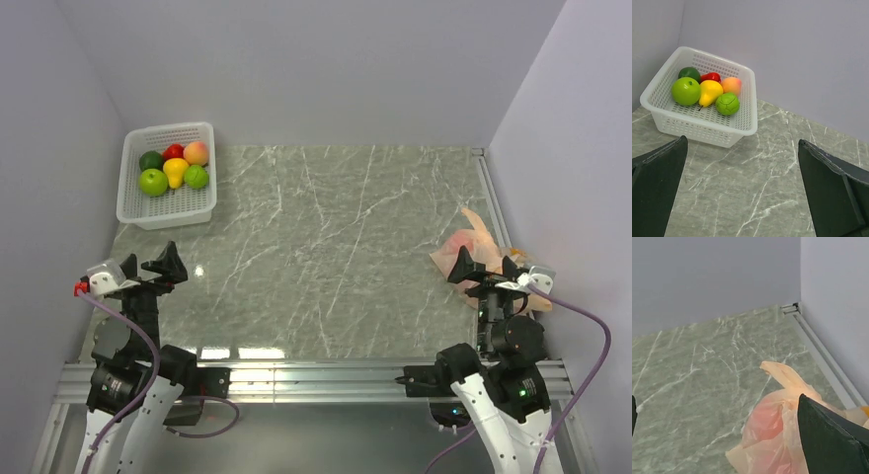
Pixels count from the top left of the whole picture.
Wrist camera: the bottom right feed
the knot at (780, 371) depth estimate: 41.2cm
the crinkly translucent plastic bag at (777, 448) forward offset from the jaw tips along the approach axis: 6.5cm
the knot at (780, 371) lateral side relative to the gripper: Right
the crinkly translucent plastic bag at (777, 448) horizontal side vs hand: Right
